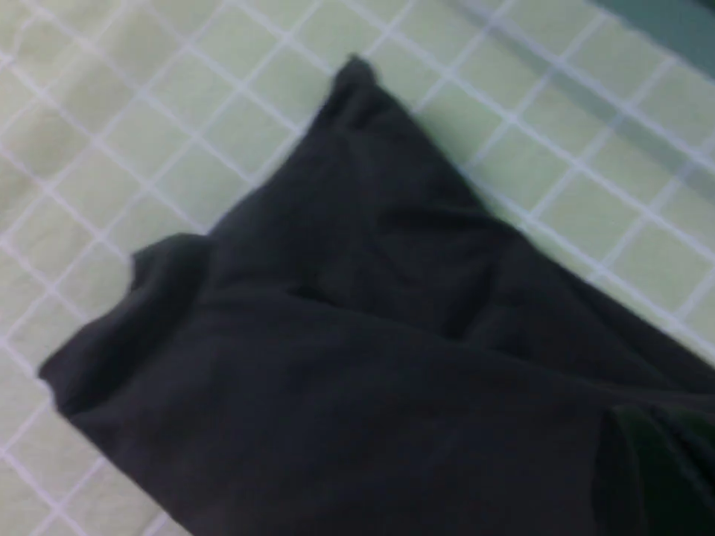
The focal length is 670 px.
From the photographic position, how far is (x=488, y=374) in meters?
0.31

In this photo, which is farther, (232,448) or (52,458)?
(52,458)

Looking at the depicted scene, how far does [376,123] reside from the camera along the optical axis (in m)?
0.35

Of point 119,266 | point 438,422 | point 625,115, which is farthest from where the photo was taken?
point 119,266

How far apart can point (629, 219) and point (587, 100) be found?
0.228 ft

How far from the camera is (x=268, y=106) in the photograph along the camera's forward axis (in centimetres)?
40.1

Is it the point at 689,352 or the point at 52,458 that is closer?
the point at 689,352

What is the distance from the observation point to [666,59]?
357 mm

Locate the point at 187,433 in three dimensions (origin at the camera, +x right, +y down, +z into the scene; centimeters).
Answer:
(-8.3, 8.1, 33.4)

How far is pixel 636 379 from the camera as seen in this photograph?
12.25 inches

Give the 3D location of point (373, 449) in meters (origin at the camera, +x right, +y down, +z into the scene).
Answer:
(0.008, 0.085, 0.317)

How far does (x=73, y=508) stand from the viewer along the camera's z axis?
1.209ft

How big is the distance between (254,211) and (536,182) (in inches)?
6.02

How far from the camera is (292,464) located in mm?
320

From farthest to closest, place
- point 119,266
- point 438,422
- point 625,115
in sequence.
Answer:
point 119,266 → point 625,115 → point 438,422

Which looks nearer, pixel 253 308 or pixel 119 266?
pixel 253 308

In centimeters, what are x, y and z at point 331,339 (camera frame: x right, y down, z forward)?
(-1.2, 3.5, 32.9)

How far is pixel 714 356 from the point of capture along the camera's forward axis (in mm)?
325

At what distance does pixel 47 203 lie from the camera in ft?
1.36

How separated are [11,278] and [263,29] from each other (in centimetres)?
20.7

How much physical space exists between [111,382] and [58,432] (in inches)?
2.09

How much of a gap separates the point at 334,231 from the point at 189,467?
0.14m

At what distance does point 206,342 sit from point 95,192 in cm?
13.0
